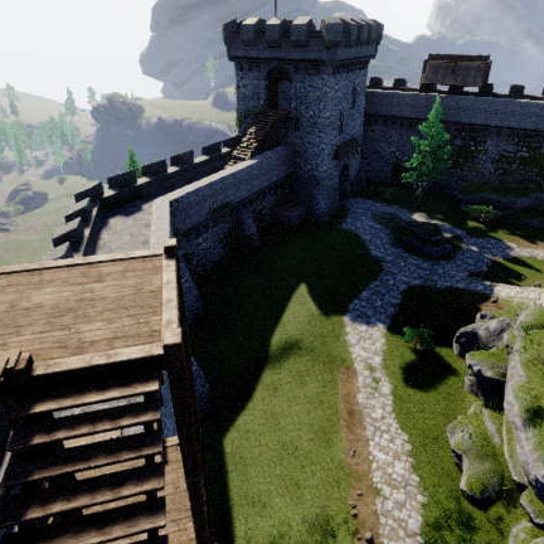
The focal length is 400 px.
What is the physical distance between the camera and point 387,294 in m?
27.8

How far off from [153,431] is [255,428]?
55.5 ft

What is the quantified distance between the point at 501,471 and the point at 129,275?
16.5m

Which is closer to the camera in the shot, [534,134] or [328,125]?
[328,125]

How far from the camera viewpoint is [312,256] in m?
32.5

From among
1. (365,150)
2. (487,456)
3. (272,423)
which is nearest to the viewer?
(487,456)

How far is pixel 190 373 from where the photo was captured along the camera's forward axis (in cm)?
1007

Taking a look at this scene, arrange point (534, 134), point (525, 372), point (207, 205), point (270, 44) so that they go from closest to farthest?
point (525, 372), point (207, 205), point (270, 44), point (534, 134)

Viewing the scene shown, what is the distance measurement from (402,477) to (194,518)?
39.3 feet

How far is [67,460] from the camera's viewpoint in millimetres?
5255

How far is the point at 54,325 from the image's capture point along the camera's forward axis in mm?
6527

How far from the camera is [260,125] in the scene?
34662mm

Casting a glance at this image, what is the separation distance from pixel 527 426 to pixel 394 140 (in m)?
38.1

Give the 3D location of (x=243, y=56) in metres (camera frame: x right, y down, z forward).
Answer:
(-2.57, -19.78, 35.05)

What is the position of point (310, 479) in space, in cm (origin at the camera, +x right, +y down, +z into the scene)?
(168, 882, 1833)

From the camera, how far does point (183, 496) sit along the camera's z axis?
10.3m

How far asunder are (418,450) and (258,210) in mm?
23308

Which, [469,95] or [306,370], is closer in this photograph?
[306,370]

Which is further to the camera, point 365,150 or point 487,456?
point 365,150

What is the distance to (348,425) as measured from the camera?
19903mm

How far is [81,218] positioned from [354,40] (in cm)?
2665

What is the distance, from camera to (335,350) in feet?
78.6

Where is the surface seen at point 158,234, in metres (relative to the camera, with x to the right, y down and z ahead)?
(-5.99, -2.04, 21.24)
